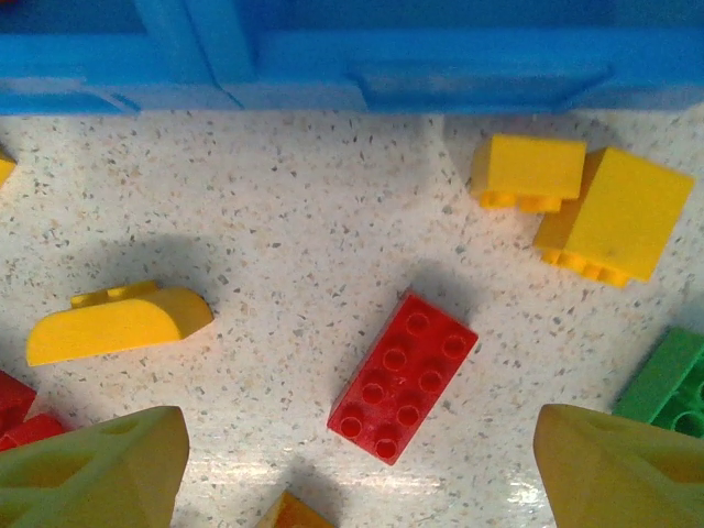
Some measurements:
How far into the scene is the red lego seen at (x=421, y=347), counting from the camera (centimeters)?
roughly 16.7 cm
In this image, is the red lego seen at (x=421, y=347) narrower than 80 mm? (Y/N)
Y
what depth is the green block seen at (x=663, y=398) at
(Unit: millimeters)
roughly 159 mm
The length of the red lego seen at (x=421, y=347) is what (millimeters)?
roughly 62 mm
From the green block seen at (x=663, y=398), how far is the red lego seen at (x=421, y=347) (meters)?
roughly 0.091 m
